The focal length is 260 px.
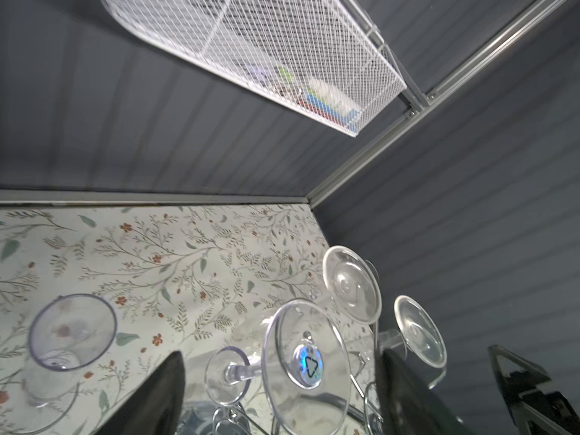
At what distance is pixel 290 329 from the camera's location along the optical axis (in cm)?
15.8

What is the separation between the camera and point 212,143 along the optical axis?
20.01 inches

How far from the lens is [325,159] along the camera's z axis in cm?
80.1

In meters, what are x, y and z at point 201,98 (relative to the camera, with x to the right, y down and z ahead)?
(-0.144, -0.180, 0.410)

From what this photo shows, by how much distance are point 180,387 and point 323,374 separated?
0.098 meters

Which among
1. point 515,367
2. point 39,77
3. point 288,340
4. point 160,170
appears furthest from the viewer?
point 160,170

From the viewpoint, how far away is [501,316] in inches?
26.47

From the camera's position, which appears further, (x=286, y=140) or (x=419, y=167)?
(x=419, y=167)

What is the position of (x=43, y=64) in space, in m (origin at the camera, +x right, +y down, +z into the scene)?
(-0.277, -0.161, 0.276)

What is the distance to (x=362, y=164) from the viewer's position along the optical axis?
87.7cm

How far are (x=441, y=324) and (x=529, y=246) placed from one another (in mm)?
288

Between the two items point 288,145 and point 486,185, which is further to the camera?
point 486,185

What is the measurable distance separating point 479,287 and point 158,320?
76.8 cm

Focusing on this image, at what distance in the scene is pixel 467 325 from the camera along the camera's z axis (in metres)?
0.716

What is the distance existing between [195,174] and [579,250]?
85.9 centimetres

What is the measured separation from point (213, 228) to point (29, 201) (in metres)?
0.313

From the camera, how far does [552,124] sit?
0.604 metres

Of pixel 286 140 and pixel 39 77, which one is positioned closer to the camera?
pixel 39 77

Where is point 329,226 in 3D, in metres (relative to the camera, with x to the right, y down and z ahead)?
(0.148, 0.031, 0.979)

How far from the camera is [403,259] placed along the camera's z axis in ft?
2.671

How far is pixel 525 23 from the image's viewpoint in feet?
2.012

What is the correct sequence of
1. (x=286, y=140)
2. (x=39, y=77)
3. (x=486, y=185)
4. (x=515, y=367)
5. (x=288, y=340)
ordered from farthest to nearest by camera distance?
(x=486, y=185) > (x=286, y=140) > (x=515, y=367) > (x=39, y=77) > (x=288, y=340)

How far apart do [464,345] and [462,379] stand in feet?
0.299
